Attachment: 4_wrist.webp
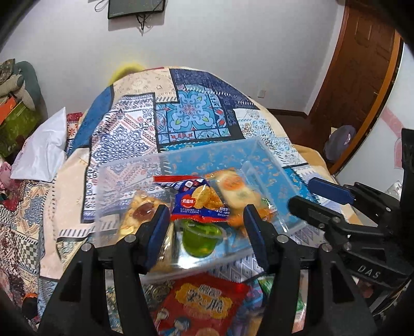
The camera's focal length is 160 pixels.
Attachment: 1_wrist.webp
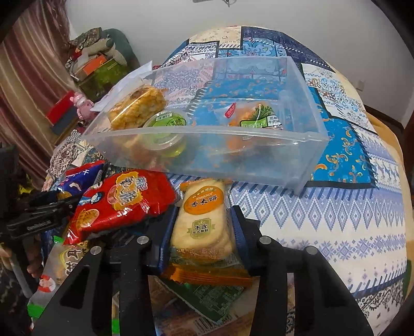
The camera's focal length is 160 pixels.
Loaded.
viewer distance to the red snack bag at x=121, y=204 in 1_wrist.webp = 12.9 cm.
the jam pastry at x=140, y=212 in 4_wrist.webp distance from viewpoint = 15.5 cm.
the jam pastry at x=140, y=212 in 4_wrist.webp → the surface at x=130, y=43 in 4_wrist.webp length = 124.2 cm.
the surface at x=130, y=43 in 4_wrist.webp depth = 79.4 cm.
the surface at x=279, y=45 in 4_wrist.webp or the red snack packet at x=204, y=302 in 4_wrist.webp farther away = The surface at x=279, y=45 in 4_wrist.webp.
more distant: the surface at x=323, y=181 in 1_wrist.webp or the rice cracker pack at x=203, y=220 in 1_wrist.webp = The surface at x=323, y=181 in 1_wrist.webp.
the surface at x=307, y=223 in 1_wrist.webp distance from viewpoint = 11.4 cm.
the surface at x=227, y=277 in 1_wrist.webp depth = 7.9 cm.
